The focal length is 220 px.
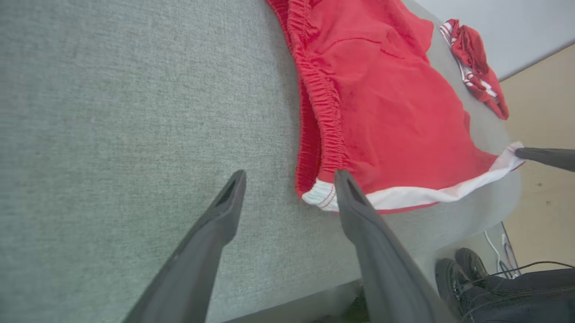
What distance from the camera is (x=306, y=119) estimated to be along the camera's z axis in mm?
162

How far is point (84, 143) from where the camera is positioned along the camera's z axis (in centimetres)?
10.2

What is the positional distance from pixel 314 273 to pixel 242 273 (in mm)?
55

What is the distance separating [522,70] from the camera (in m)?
1.03

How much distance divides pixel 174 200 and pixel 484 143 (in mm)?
464

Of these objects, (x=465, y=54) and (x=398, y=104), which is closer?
(x=398, y=104)

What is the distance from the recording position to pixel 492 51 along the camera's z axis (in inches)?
34.59

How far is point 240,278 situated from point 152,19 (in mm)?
168

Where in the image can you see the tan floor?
(543, 98)

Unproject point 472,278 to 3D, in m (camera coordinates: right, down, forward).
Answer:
(0.678, 0.399, 0.767)

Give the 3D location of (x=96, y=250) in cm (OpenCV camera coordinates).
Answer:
(-9.2, 3.8, 9.9)

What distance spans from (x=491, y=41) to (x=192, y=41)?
1206 mm

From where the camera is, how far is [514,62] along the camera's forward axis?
96.8 cm

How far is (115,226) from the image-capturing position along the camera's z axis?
0.342ft

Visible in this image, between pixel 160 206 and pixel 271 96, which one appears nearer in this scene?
pixel 160 206

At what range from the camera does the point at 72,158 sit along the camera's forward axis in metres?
0.10

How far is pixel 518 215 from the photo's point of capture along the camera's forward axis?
109.5 centimetres

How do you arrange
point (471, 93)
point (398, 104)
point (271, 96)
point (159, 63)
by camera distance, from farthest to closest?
point (471, 93) > point (398, 104) > point (271, 96) > point (159, 63)
